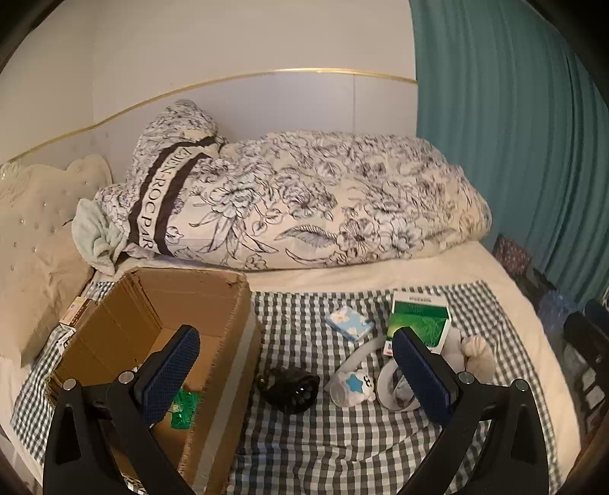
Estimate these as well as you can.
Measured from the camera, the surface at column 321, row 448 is 8.9 inches away.
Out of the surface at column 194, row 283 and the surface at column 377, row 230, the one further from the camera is the surface at column 377, row 230.
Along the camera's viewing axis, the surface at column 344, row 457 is 8.4 inches out.
